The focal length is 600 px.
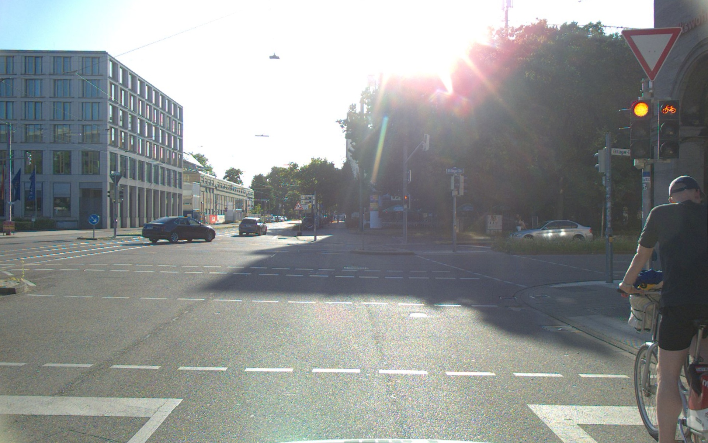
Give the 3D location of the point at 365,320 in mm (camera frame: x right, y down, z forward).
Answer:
(86, 1533, 9345)

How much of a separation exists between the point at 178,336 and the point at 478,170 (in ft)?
122

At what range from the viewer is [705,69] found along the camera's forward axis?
13.1 meters

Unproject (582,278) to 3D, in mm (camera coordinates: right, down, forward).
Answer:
(6149, 1578, 16410)

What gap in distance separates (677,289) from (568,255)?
20.6m

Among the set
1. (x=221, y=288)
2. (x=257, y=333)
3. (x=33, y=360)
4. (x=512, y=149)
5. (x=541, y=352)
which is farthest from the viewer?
(x=512, y=149)

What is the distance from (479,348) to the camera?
7.51 metres

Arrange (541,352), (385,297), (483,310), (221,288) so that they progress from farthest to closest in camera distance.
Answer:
(221,288) → (385,297) → (483,310) → (541,352)

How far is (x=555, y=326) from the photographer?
30.6 ft

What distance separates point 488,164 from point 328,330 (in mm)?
36477

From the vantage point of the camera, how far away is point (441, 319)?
9.60 metres

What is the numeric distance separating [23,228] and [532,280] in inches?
2642

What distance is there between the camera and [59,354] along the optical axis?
666cm

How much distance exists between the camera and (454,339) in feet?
26.5

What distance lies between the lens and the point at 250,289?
13.0 meters

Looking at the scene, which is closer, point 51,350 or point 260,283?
point 51,350

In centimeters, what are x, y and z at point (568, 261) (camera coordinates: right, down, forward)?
(739, 148, 2110)

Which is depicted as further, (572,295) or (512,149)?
(512,149)

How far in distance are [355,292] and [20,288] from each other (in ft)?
21.4

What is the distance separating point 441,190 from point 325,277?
2976cm

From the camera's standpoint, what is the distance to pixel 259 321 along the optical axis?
9.12 m

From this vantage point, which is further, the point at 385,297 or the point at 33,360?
the point at 385,297

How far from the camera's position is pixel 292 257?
74.6 feet
